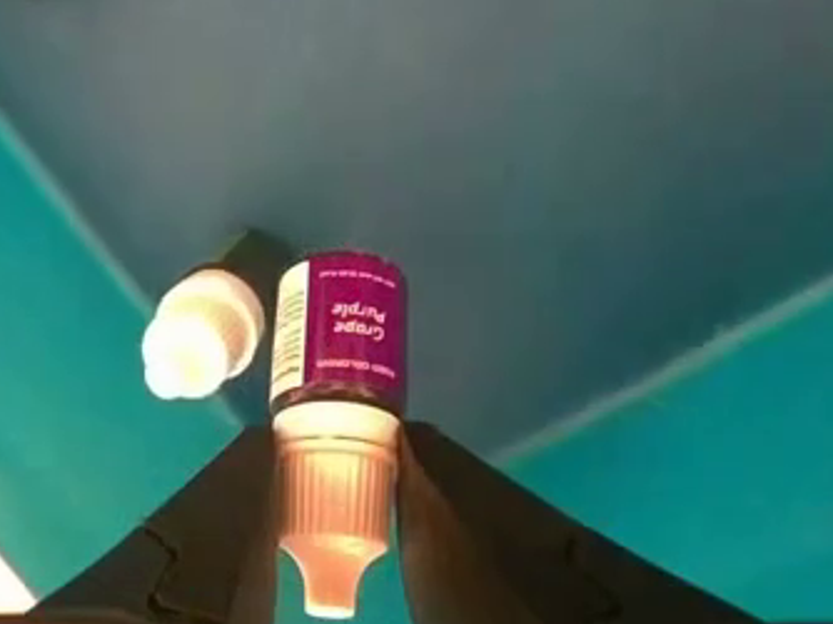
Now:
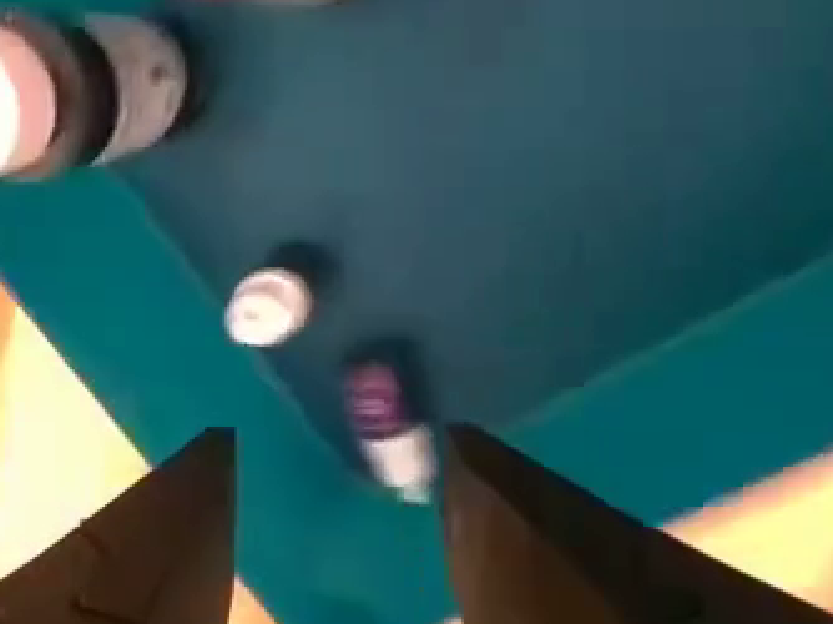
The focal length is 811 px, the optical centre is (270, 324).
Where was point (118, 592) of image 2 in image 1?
on the gripper
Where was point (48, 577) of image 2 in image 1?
on the gripper
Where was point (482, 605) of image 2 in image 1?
on the gripper
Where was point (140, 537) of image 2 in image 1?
on the gripper
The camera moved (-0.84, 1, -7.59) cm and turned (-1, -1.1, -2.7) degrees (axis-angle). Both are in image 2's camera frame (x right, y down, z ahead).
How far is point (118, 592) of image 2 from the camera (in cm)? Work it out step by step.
In image 1: it moves with the camera, so can't triangulate
Depth ~ 6.3 cm
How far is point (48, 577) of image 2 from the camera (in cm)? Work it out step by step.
In image 1: it moves with the camera, so can't triangulate
Depth ~ 6.5 cm
